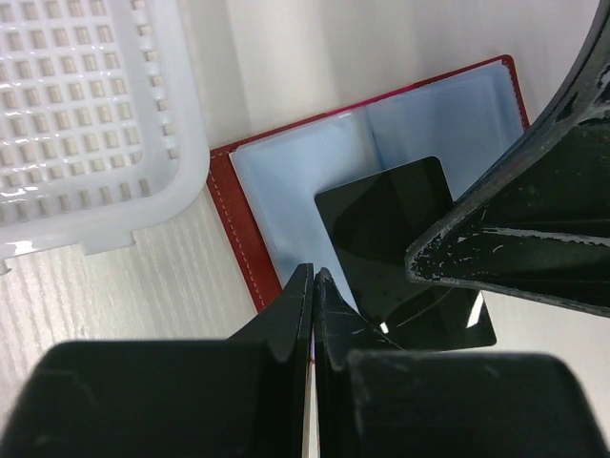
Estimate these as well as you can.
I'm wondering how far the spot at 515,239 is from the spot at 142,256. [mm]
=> Just about 140 mm.
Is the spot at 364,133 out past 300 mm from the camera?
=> No.
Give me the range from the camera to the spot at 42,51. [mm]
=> I'd say 132 mm.
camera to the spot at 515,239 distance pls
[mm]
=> It's roughly 126 mm from the lens.
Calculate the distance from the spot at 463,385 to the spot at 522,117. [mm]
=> Just about 197 mm.
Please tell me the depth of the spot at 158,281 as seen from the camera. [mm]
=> It's about 153 mm away.
